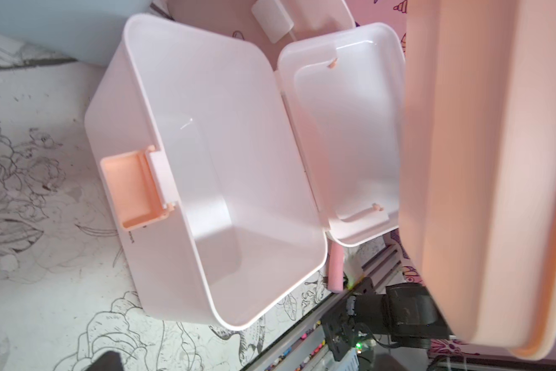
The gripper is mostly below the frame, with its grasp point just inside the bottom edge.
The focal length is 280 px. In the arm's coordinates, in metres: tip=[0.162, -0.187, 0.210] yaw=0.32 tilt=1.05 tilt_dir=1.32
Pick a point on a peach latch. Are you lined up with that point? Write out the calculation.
Peach latch: pixel (138, 175)
Where the gripper would land if it went straight down: (82, 340)
Offset right in the picture ≈ -0.013 m, ignoring height (the point only appears right of the landing spot because of the viewpoint)
Offset up in the picture ≈ 0.097 m
Picture right, in the arm's axes = (cos(yaw), sin(yaw)) = (cos(0.32), sin(0.32)) = (0.949, 0.315)
Picture up, in the arm's axes = (-sin(yaw), cos(yaw)) = (-0.315, 0.949)
Move = offset right * picture right + offset up * picture up = -0.013 * (0.949, 0.315) + 0.097 * (-0.315, 0.949) = (-0.043, 0.088) m
Goal = tip + move = (0.162, -0.187) + (-0.043, 0.088) = (0.119, -0.099) m
Length of the move = sqrt((-0.043)^2 + 0.088^2) = 0.098 m
Lined up (within 0.02 m)? 0.098 >= 0.02, so no
